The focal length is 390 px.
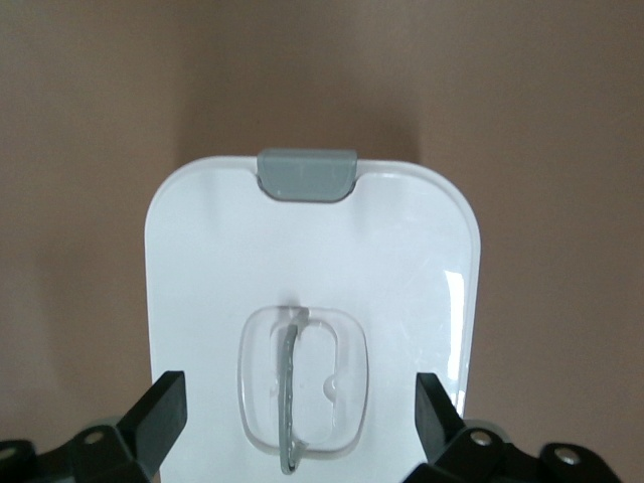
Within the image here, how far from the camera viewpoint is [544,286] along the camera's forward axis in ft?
1.351

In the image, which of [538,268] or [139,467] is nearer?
[139,467]

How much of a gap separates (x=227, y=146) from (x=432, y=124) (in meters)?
0.211

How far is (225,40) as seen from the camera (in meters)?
0.389

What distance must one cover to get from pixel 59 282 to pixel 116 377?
0.133 m

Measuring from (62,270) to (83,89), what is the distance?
20.5cm

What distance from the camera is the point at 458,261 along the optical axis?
26.1cm

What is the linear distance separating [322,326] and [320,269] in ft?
0.141

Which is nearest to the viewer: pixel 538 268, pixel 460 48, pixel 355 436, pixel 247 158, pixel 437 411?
pixel 437 411

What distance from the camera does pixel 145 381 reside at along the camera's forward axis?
469 mm

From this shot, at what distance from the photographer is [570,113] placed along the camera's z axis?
14.86 inches

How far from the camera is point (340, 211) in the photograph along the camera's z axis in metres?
0.259

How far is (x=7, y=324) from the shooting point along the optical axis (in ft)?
1.543

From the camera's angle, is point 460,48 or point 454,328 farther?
point 460,48

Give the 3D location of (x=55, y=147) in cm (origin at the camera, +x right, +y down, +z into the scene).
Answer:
(-29.5, -10.8, 42.4)

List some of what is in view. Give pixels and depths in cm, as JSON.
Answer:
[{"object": "handle", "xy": [287, 391], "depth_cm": 27.8}]

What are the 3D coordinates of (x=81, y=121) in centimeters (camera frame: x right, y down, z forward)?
(-26.3, -13.4, 41.6)

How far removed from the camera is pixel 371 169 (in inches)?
9.99
